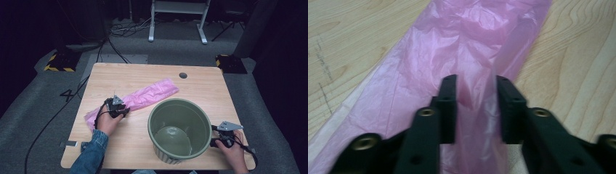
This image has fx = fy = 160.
between the point at (553, 154) and the point at (519, 66) which is further from camera

From the camera's viewpoint, the farther of the point at (553, 154) and the point at (519, 66) is the point at (519, 66).

The pink bag located at (467, 43) — depth?

The distance between the lens and the pink bag located at (467, 43) is 12.5 cm.

Depth estimate for the point at (369, 77), please.

Relative to the camera, the point at (369, 77) sits at a depth of 12.1 cm.

In three-dimensional space, how far apart are the pink bag located at (467, 43) and the point at (474, 38)?

The straight-line distance between the pink bag located at (467, 43) and the point at (474, 38) is 0.8 cm.

between the point at (404, 8) and the point at (388, 62) which is further from camera

Between the point at (404, 8) and the point at (388, 62), the greater distance from the camera belongs to the point at (404, 8).

Tell me how far it is between the point at (388, 62) and the point at (553, 66).

The distance from the point at (388, 62) to the point at (553, 66) is 13.4 cm.

